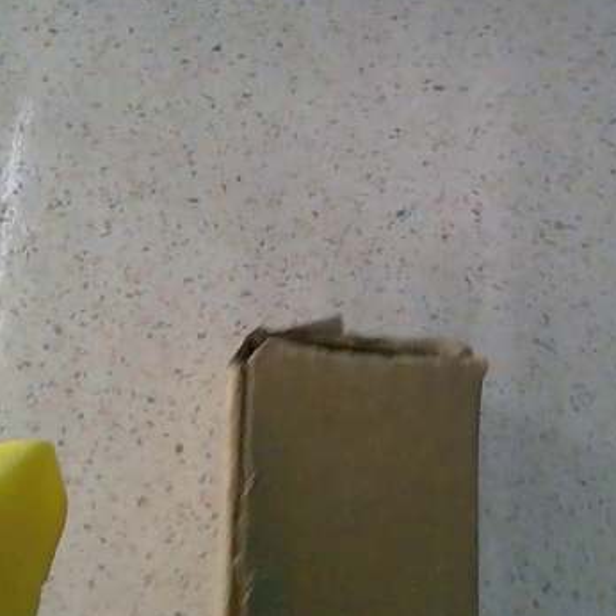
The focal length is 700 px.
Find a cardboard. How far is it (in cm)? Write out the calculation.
Location: (355, 431)
Edges: (228, 476), (476, 484)
Apparent size = sqrt((476 - 228)**2 + (484 - 476)**2) = 248 px
True size ~ 4.9 cm
Distance = focal length * true size / apparent size = 700 * 4.9 / 248 = 13.8 cm
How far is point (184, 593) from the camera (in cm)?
27.1
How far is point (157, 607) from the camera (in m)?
0.269
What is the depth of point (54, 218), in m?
0.298
